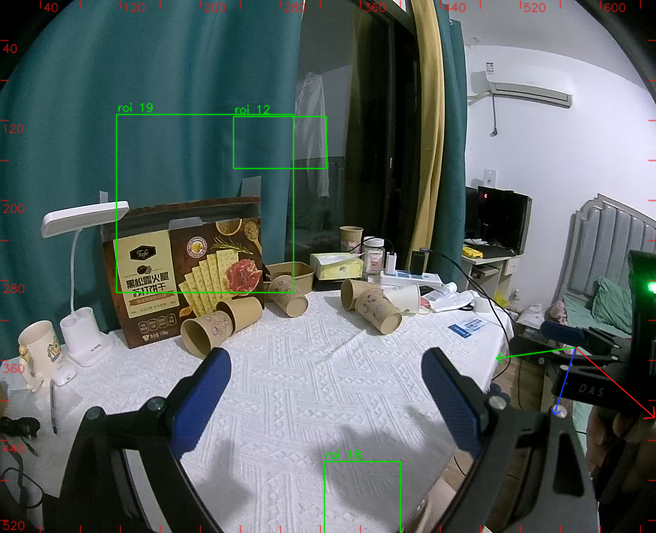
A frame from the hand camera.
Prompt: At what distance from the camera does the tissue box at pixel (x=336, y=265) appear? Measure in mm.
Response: 667 millimeters

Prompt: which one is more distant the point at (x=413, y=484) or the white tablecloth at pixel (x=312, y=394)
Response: the white tablecloth at pixel (x=312, y=394)

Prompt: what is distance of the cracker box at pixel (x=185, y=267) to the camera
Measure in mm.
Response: 431 millimeters

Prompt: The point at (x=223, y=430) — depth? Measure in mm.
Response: 267 millimeters

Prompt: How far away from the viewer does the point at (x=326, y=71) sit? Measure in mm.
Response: 1132 millimeters

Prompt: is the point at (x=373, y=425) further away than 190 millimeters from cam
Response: yes

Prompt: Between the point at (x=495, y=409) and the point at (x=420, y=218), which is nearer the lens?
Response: the point at (x=495, y=409)

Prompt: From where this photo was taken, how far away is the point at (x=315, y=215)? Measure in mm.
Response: 1508 millimeters

